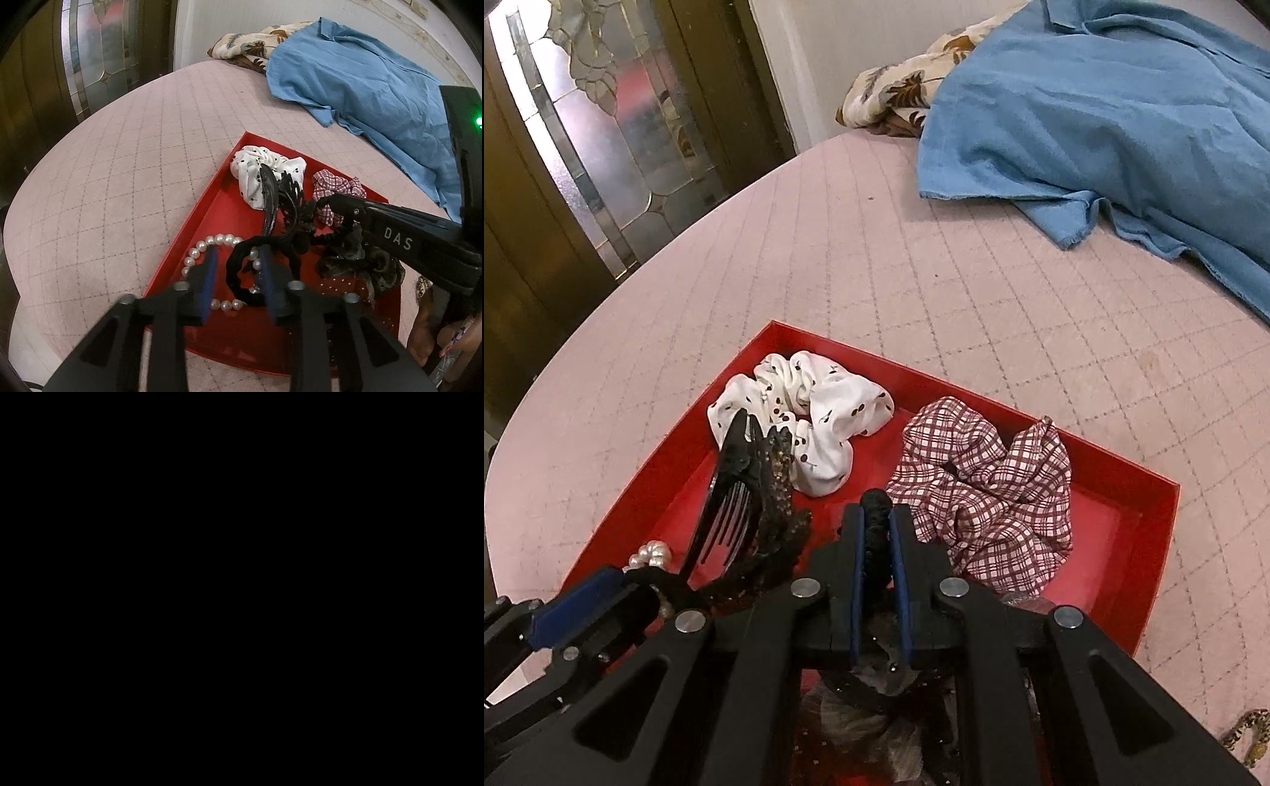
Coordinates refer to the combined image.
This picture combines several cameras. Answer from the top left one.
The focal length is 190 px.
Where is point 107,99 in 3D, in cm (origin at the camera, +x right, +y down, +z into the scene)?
(-56.1, -43.4, 54.6)

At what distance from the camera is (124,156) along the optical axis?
0.705 ft

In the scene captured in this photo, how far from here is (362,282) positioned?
0.448 feet

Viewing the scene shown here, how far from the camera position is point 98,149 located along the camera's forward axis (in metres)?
0.218

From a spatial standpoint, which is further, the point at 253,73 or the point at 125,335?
the point at 253,73

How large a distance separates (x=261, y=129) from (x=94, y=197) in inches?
10.95

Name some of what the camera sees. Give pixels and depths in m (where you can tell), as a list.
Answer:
- glass-panelled wooden door (96, 53)
- red tray (193, 223): 0.151 m
- red checked scrunchie (334, 187): 0.203 m
- pearl bracelet (196, 253)
- blue cloth (361, 78): 0.351 m
- black hair tie (241, 271)

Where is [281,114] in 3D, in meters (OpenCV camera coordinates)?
(0.090, -0.191, 0.362)

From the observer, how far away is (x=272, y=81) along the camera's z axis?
1.282 feet

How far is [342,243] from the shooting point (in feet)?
0.490

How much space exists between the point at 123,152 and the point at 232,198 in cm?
17.2

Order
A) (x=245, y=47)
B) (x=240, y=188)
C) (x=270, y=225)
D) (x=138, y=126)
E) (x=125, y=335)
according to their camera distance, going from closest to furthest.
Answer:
1. (x=125, y=335)
2. (x=270, y=225)
3. (x=240, y=188)
4. (x=138, y=126)
5. (x=245, y=47)

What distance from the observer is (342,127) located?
410 millimetres

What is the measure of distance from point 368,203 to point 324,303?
0.097 m

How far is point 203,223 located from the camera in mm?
174

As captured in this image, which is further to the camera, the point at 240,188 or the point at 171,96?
the point at 171,96

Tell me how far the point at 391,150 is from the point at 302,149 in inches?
13.77

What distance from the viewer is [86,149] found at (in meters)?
0.215
